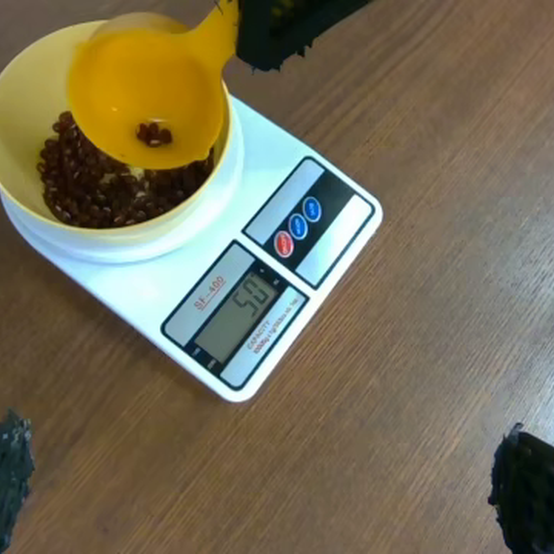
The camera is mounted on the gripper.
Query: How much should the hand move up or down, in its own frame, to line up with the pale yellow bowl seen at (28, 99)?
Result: 1.6in up
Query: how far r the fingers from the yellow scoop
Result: About 6.8in
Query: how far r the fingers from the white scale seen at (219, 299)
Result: About 7.5in
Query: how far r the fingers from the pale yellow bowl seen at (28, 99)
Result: About 9.9in
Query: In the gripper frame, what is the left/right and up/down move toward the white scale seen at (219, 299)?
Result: 1.1in left / 2.5in down
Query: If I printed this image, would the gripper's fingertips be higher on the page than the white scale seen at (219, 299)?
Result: No
